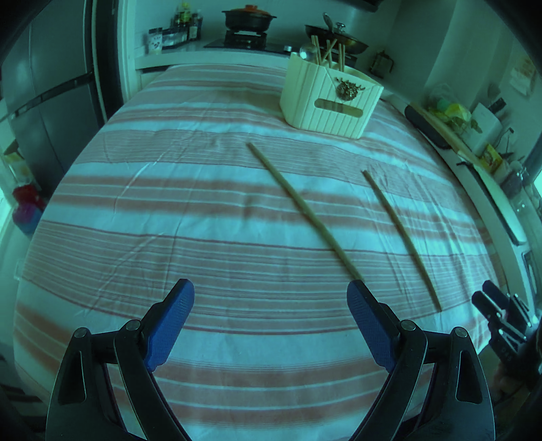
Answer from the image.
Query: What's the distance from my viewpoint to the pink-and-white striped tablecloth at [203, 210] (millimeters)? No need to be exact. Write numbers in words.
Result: two hundred eight millimetres
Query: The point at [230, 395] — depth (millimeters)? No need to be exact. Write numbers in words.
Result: one hundred fifteen millimetres
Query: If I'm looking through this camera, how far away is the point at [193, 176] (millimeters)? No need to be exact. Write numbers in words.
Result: two hundred thirty-four millimetres
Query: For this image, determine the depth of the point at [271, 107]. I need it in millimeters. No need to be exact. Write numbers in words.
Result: three hundred seventy-four millimetres
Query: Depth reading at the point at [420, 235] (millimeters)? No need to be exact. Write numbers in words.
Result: two hundred fifty millimetres
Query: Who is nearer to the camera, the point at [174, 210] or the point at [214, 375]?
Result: the point at [214, 375]
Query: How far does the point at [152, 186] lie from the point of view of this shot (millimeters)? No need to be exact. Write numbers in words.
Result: two hundred fifteen millimetres
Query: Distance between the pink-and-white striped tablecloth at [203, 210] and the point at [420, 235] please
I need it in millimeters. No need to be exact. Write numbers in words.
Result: two hundred ninety-four millimetres
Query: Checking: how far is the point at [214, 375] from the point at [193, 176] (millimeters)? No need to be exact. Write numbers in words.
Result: two hundred eight millimetres
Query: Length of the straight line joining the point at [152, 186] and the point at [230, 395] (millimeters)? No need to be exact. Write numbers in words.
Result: two hundred twenty-five millimetres
